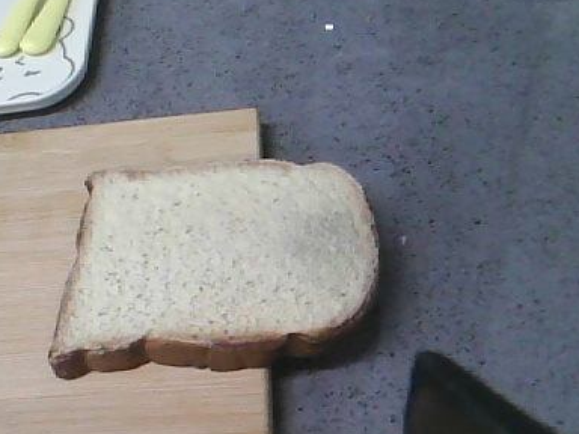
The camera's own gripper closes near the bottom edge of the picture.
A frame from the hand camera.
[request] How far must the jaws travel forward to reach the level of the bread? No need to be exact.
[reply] 20 centimeters
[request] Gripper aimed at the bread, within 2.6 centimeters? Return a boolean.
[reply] False
